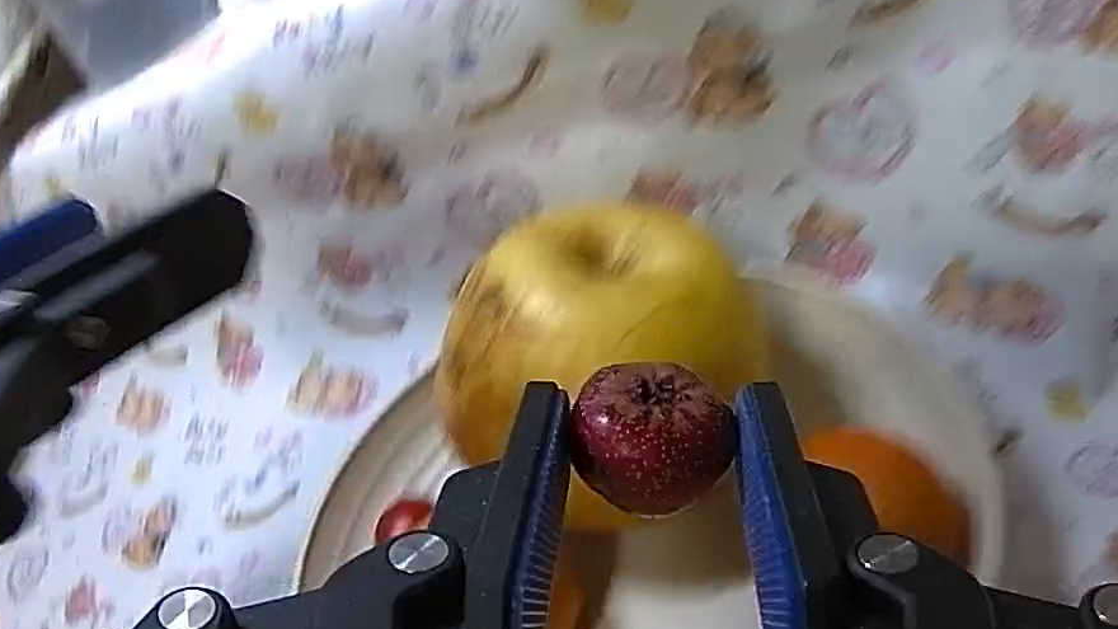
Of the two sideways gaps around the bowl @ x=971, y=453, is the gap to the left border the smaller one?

no

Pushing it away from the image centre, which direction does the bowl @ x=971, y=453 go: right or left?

right

